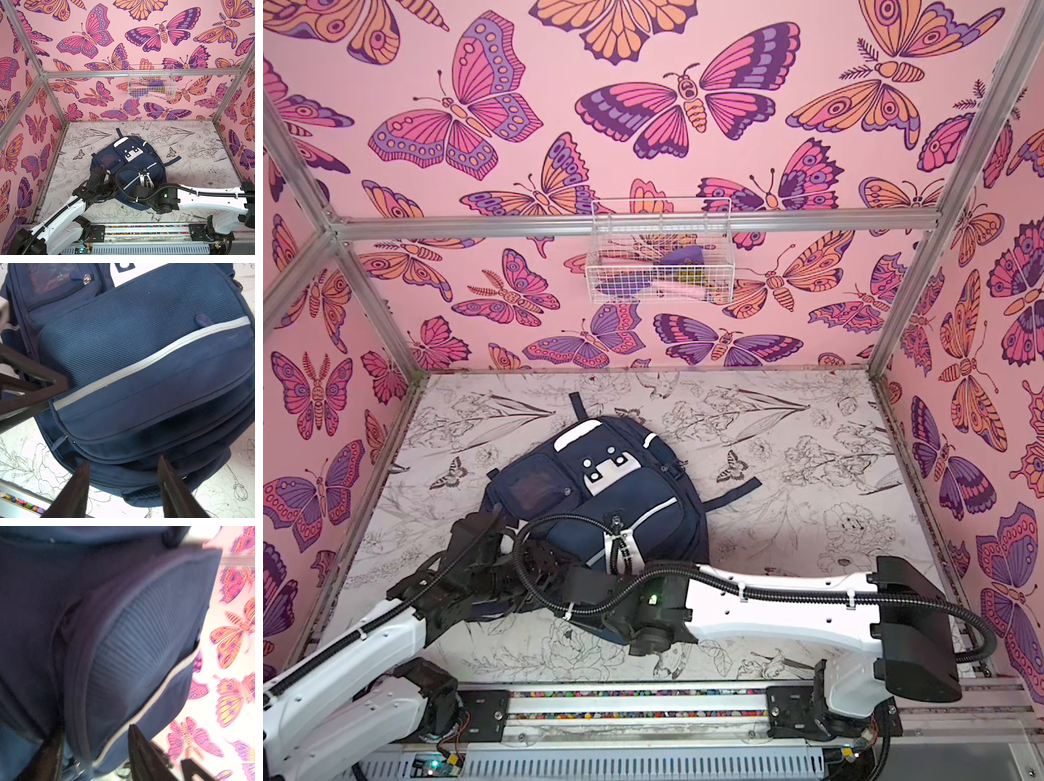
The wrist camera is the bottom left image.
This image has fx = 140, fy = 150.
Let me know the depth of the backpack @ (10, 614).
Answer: The depth is 48 millimetres.
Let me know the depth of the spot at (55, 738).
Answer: The depth is 71 millimetres.
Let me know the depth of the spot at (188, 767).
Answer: The depth is 180 millimetres.
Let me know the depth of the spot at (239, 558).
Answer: The depth is 722 millimetres.
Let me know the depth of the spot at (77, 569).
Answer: The depth is 57 millimetres.
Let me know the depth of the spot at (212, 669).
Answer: The depth is 725 millimetres.
